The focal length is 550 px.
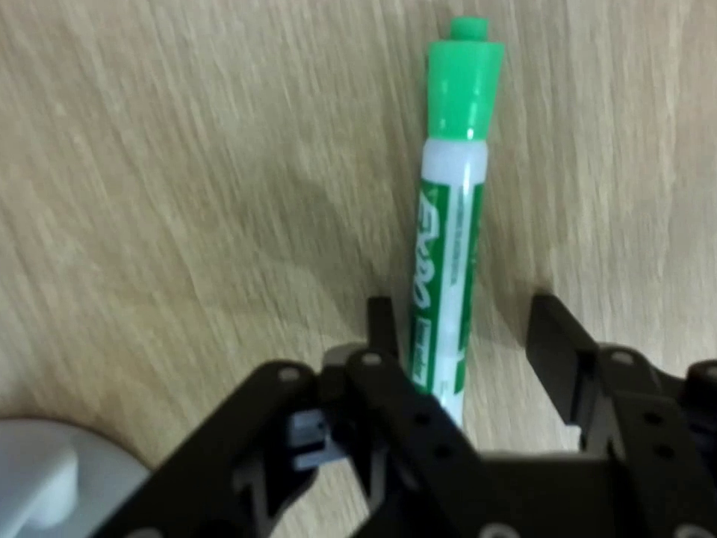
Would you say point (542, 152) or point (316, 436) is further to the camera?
point (542, 152)

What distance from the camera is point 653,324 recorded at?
171mm

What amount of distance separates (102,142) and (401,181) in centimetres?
8.4

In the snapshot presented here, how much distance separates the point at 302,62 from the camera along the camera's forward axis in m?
0.144

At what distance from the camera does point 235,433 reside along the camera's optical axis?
0.323ft

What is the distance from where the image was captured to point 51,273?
0.168 metres

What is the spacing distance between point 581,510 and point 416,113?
10.4 cm

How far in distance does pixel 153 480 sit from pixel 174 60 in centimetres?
10.6

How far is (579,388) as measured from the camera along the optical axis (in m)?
0.132

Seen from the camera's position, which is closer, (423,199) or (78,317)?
(423,199)

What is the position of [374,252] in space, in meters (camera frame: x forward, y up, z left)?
(0.163, 0.005, -0.005)

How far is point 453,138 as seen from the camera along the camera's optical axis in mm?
139

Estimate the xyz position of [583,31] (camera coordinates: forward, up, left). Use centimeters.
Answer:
(14.1, 6.1, -5.8)

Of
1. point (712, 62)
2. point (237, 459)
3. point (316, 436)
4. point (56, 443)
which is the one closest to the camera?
point (237, 459)

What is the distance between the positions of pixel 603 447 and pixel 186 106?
13.0cm

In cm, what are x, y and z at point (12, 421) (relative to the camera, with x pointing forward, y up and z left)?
(18.4, -5.1, 11.6)

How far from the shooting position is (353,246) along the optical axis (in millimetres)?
163

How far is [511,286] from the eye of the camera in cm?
16.8

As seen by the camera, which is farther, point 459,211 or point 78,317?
point 78,317

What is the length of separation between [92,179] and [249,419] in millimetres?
94

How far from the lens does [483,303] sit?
0.560ft

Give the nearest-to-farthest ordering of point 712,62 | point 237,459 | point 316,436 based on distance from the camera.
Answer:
point 237,459 → point 316,436 → point 712,62

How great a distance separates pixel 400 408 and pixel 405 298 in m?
0.071
